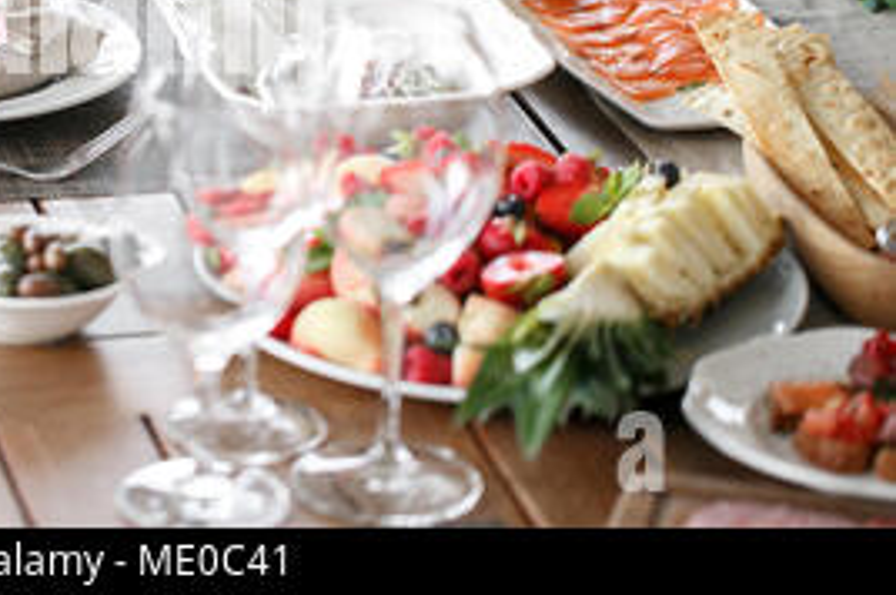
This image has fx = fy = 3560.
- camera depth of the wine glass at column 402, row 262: 1.70 m.
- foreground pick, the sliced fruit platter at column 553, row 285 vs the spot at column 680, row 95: The sliced fruit platter at column 553, row 285.
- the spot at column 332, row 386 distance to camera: 1.83 m.
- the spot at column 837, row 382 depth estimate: 1.77 m.
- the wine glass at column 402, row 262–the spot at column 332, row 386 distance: 0.14 m.
